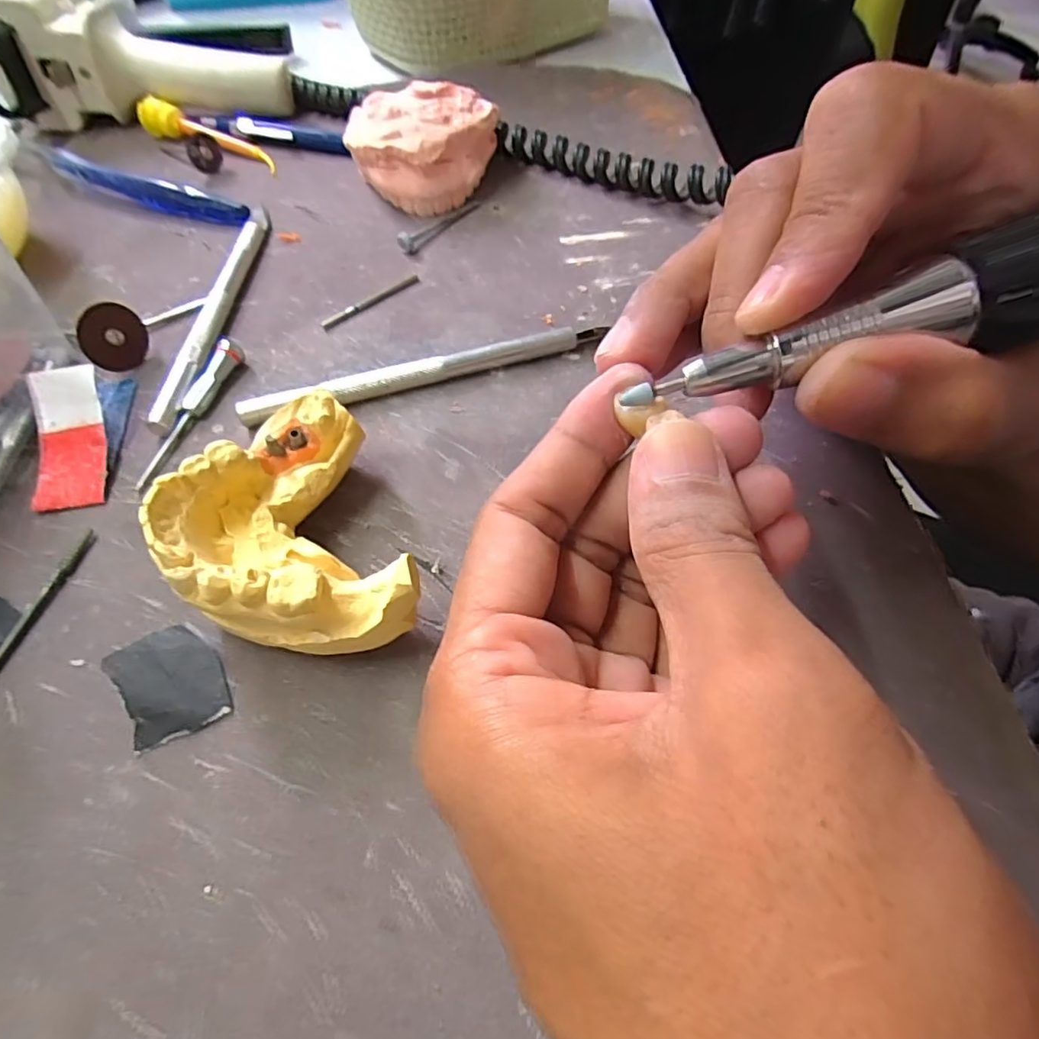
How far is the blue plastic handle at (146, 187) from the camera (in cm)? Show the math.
Edge pixels: (47, 158), (249, 219)
Physical span parallel to the image plane ≈ 9.9 cm
Span in the image = √((249 − 47)² + (219 − 158)²) = 211 px
Focal length ≈ 580 px
Depth = focal length × physical span ÷ span in the image = 580 × 9.9 ÷ 211 = 27.2 cm
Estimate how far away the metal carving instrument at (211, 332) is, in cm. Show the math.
Edge pixels: (266, 213), (153, 430)
Physical span parallel to the image plane ≈ 9.4 cm
Span in the image = √((266 − 153)² + (430 − 213)²) = 245 px
Depth = focal length × physical span ÷ span in the image = 580 × 9.4 ÷ 245 = 22.3 cm
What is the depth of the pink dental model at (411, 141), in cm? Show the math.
Edge pixels: (342, 140), (497, 140)
Physical span parallel to the image plane ≈ 6.9 cm
Span in the image = 497 − 342 = 155 px
Depth = focal length × physical span ÷ span in the image = 580 × 6.9 ÷ 155 = 25.8 cm
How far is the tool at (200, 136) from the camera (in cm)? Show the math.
Edge pixels: (135, 106), (276, 175)
Physical span parallel to the image plane ≈ 8.1 cm
Span in the image = √((276 − 135)² + (175 − 106)²) = 157 px
Depth = focal length × physical span ÷ span in the image = 580 × 8.1 ÷ 157 = 29.9 cm
